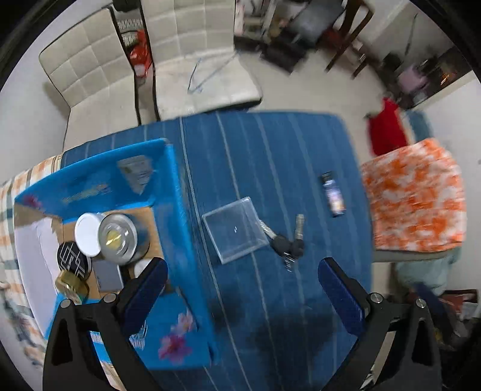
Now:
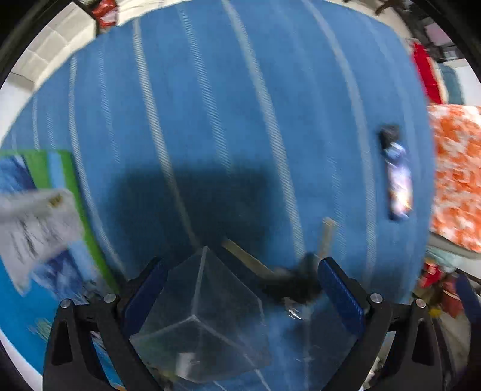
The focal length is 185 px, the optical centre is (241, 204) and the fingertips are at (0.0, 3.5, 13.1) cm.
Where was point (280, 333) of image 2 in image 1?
[283, 285]
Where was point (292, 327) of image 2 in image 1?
[290, 280]
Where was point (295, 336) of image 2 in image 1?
[293, 288]
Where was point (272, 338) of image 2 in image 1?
[280, 289]
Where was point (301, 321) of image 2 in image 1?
[294, 274]
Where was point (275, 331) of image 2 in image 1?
[281, 283]
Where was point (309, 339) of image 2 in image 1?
[302, 294]
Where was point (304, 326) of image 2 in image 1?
[297, 280]
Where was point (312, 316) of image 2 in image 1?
[300, 270]
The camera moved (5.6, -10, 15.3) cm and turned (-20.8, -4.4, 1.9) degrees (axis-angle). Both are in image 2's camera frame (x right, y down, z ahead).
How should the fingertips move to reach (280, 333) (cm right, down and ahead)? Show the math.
In image 1: (283, 285)
Lens distortion: too large to triangulate
Estimated depth ≈ 13.9 cm
Right of the camera ≈ 3.6 cm
Down from the camera ≈ 12.0 cm
From the fingertips = (right, down, depth) - fingertips = (3.6, 12.0, 13.9) - (0.0, 3.5, 13.1) = (3.6, 8.5, 0.8) cm
Between the fingers? no
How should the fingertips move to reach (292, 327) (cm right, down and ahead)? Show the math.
In image 1: (290, 280)
Lens distortion: too large to triangulate
Estimated depth ≈ 13.8 cm
Right of the camera ≈ 4.7 cm
Down from the camera ≈ 11.4 cm
From the fingertips = (right, down, depth) - fingertips = (4.7, 11.4, 13.8) - (0.0, 3.5, 13.1) = (4.7, 7.9, 0.7) cm
Between the fingers? no
